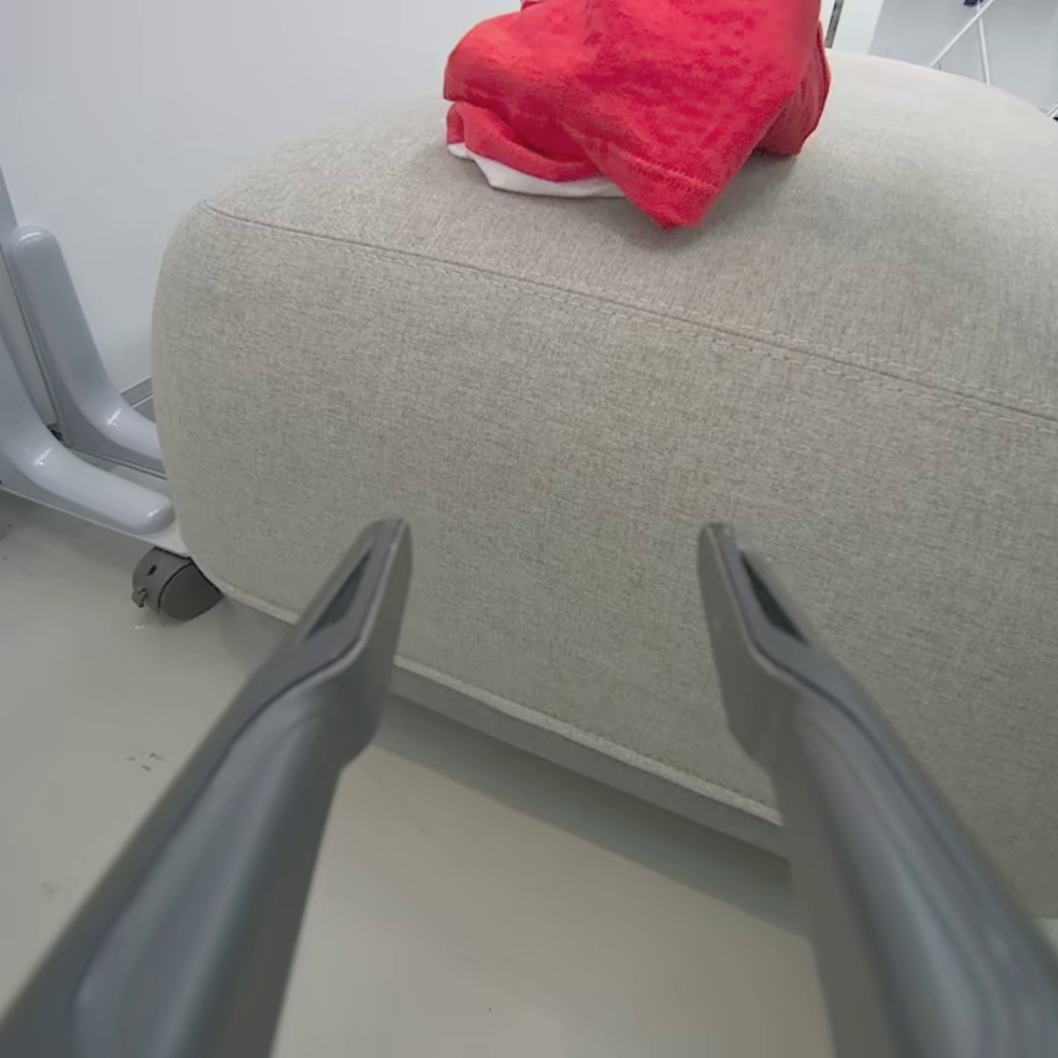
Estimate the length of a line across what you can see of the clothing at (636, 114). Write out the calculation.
Real size ≈ 15.6 cm
Opposite edges: (447, 114), (820, 114)
Size in pixels = 820 - 447 = 373 px
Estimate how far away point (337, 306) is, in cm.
29.3
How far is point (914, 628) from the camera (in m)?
0.246
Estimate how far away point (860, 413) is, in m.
0.240
